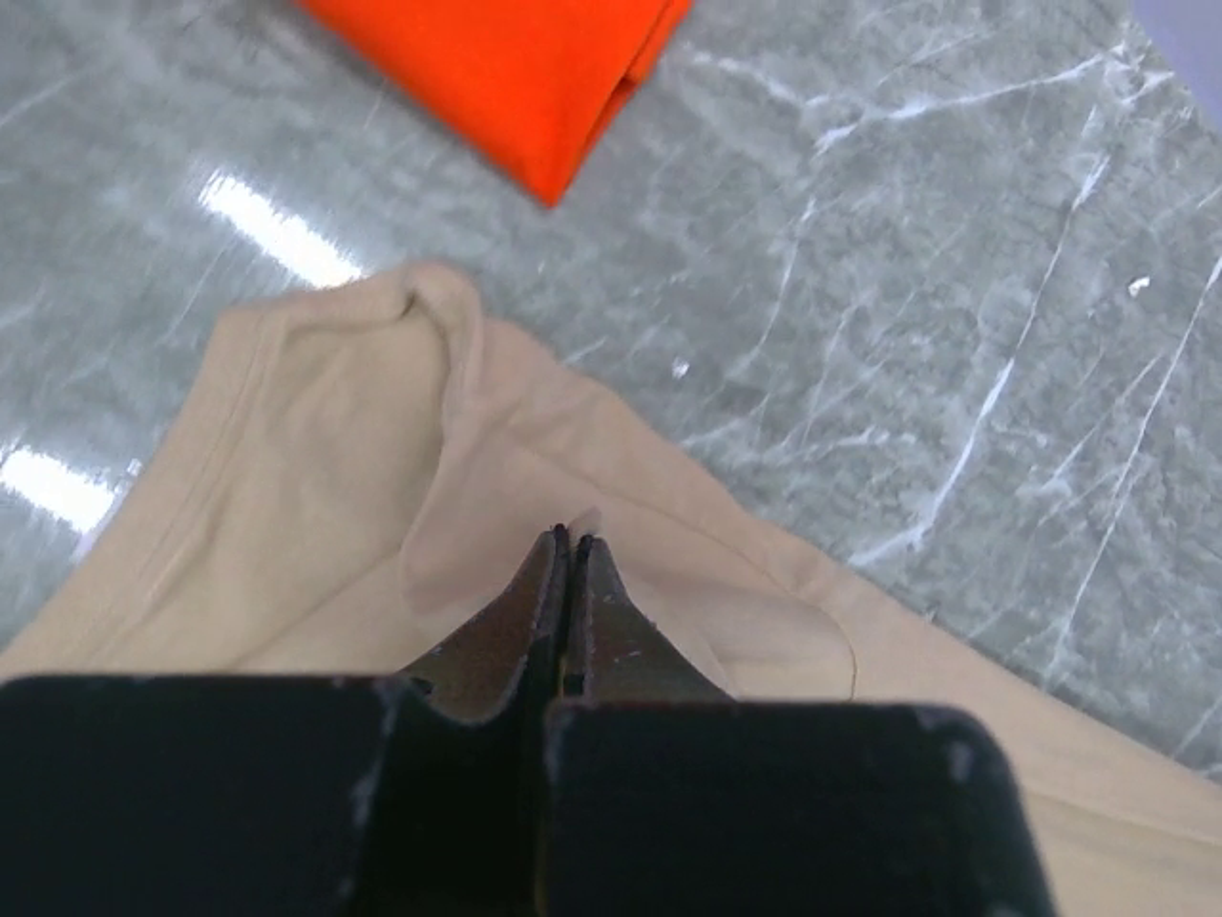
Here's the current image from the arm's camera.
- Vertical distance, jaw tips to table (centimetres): 15
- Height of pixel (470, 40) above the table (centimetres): 3
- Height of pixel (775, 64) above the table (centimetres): 0
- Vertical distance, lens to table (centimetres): 29
